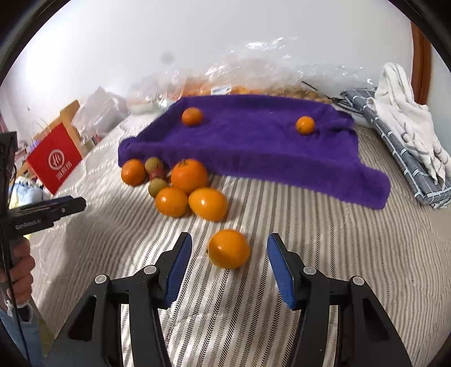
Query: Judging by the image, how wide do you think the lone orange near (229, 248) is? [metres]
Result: 0.034
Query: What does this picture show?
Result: It shows a robotic gripper reaching over a wooden table with orange fruits, a purple tray-like object and some plastic bags.
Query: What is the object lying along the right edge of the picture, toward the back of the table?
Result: It is a folded piece of patterned cloth with stripes.
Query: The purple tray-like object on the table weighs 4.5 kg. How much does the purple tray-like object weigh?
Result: 4.5 kg
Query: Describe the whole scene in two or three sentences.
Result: A wood-grain table holds several round orange fruits and a few small brown ones, with a large purple tray-like object behind them. Clear plastic bags lie near the back, with a patterned red item at the left and folded cloth at the right. Dark gripper fingers reach in from the bottom.
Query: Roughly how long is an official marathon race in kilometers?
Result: A marathon is about 42.2 kilometers long.
